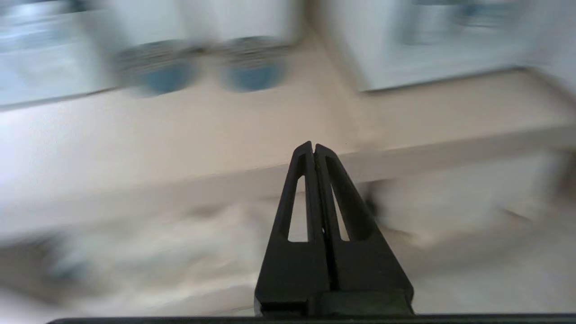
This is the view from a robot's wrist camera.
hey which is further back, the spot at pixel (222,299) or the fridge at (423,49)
The spot at pixel (222,299)
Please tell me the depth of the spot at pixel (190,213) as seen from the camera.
Approximately 74.6 cm
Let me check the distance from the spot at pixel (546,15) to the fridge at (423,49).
Approximately 21.7 cm
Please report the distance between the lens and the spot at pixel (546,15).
Approximately 52.6 cm
